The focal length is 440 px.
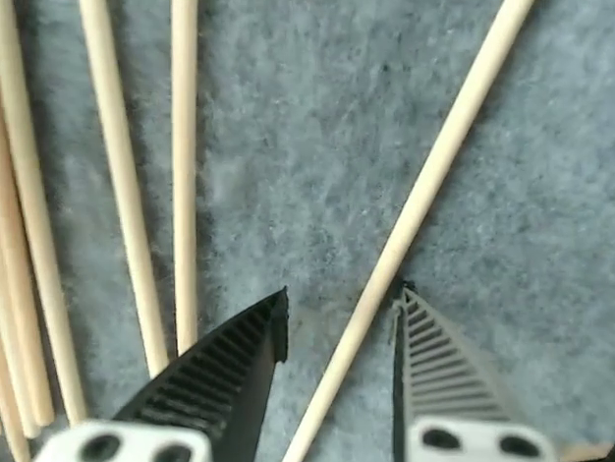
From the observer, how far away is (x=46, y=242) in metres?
0.12

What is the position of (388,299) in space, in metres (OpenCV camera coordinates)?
(0.022, 0.019, 0.122)

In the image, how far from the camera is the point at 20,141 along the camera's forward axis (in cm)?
11.2

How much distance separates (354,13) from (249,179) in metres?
0.05

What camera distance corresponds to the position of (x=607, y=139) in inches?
4.02

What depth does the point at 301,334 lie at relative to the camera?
12.8 centimetres

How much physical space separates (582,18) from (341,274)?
8.0 cm

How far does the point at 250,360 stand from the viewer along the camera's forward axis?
99mm

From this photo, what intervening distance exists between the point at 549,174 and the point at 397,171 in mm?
36

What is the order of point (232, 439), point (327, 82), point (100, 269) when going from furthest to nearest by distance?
1. point (100, 269)
2. point (327, 82)
3. point (232, 439)

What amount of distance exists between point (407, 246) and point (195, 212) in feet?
0.18

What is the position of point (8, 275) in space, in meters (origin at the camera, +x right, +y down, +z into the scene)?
(-0.084, 0.013, 0.125)

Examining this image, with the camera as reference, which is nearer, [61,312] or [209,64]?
[209,64]

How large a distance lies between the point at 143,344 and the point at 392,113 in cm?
9.7

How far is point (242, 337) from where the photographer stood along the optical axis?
105 mm

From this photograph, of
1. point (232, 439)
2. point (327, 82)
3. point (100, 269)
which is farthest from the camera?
point (100, 269)

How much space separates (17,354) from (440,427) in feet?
0.41

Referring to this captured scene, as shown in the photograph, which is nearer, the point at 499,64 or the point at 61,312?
the point at 499,64

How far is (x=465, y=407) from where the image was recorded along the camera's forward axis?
0.08 m

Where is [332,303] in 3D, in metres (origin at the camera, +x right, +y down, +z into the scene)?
(0.007, 0.020, 0.124)

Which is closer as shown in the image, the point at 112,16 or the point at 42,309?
the point at 112,16

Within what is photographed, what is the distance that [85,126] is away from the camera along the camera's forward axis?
0.11m

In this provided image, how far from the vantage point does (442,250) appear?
0.379 ft
